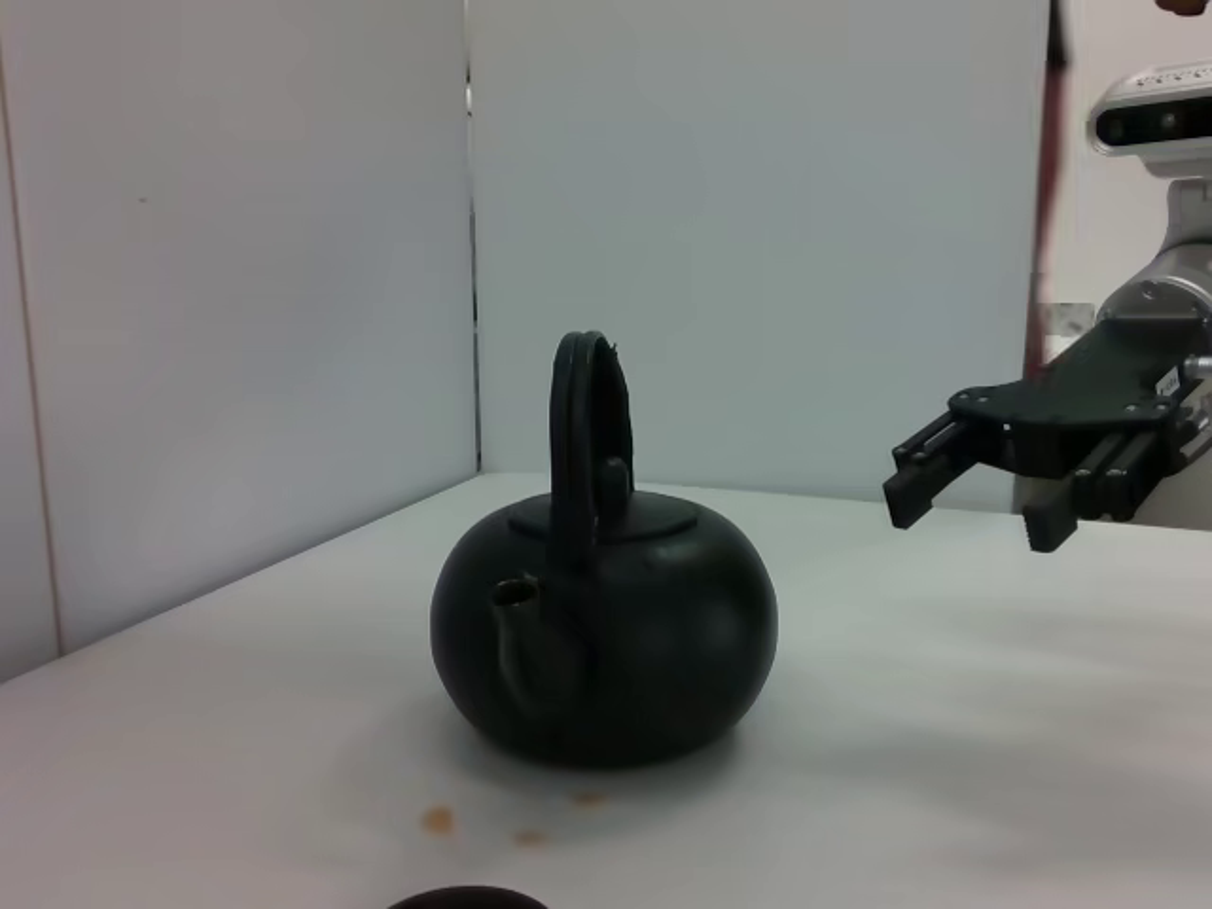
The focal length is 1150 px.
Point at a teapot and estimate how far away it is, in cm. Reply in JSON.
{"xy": [603, 616], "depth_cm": 39.3}
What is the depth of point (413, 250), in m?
0.81
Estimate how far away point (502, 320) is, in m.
0.89
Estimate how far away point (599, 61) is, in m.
0.82
